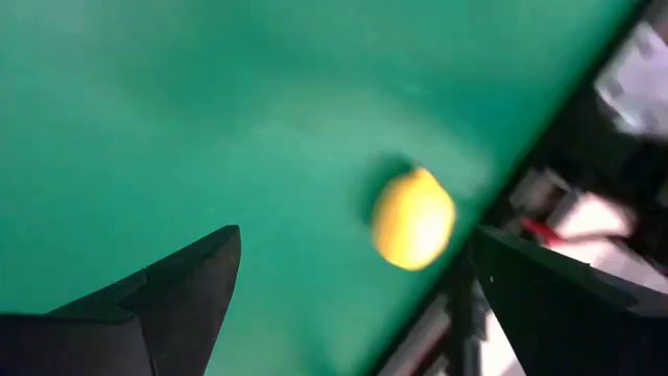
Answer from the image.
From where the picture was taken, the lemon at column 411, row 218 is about 21.8 centimetres away.
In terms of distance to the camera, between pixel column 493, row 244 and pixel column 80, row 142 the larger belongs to pixel column 80, row 142.
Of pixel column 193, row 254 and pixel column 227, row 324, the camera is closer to pixel column 193, row 254.
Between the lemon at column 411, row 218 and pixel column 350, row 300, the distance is 12.0 centimetres.
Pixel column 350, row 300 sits 30.0 centimetres from the camera.
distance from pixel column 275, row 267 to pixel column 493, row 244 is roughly 20.0 centimetres
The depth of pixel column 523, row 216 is 28.0 centimetres.
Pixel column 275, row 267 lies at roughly 26.7 centimetres from the camera.
